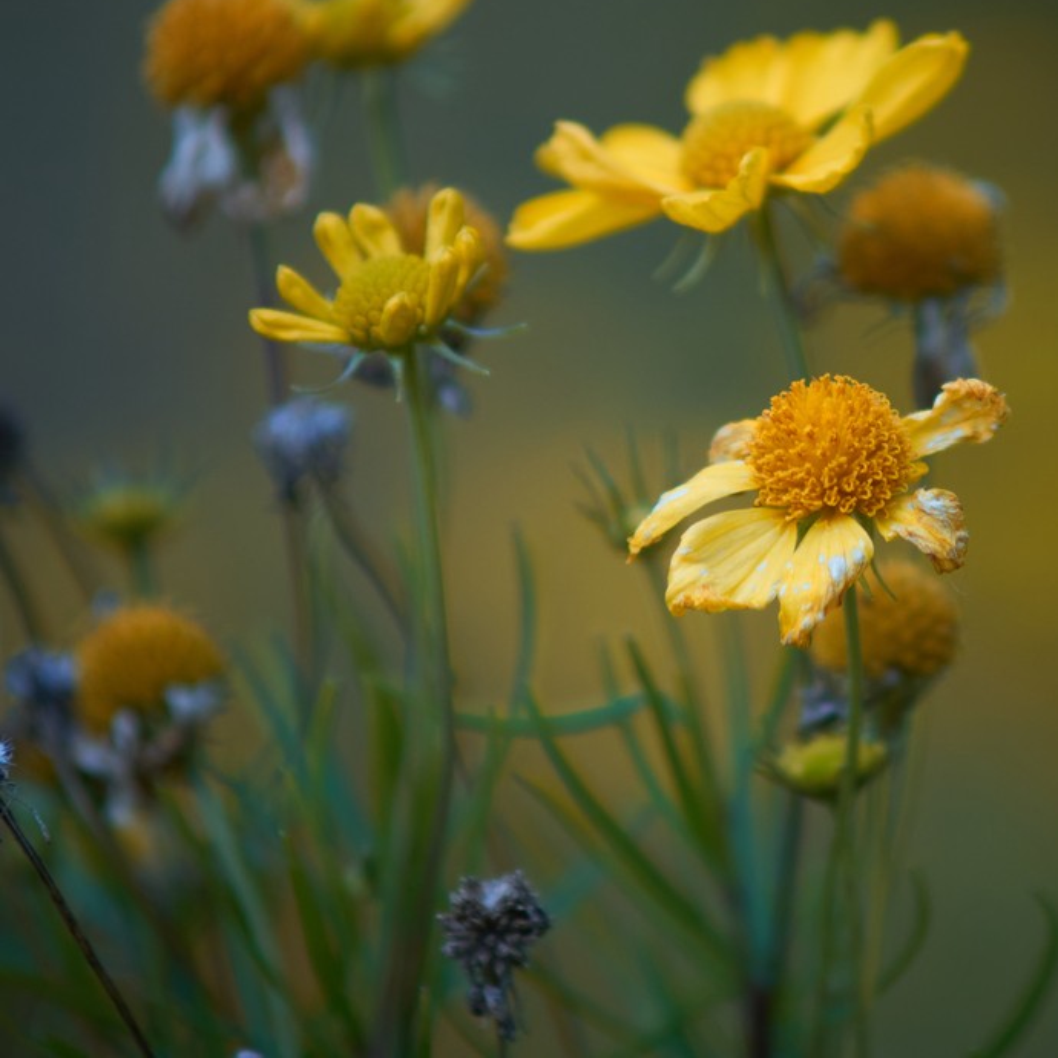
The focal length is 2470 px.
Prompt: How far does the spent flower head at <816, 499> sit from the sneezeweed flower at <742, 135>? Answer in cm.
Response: Estimated: 3.8 centimeters.

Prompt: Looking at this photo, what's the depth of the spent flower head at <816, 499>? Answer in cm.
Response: The depth is 16.7 centimeters.

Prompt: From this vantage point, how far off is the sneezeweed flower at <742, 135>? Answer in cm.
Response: It's about 19.2 centimeters away.

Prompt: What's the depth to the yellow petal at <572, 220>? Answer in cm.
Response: It's roughly 19.3 centimeters from the lens.

